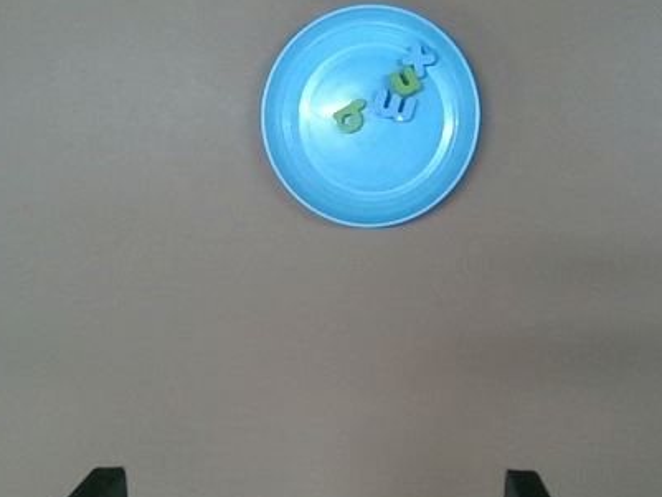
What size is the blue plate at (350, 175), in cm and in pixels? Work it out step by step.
True span ≈ 19.9 cm
Opposite edges: (370, 5), (370, 227)
Span in pixels = 227 - 5 = 222 px
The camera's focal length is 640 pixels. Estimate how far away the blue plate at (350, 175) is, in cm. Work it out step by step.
Depth = focal length · true span / span in pixels = 640 · 19.9 / 222 = 57.4 cm
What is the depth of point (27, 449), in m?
0.687
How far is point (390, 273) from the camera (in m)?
0.630
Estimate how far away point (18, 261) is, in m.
0.654
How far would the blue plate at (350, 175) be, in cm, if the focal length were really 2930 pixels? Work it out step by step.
Depth = focal length · true span / span in pixels = 2930 · 19.9 / 222 = 262.6 cm
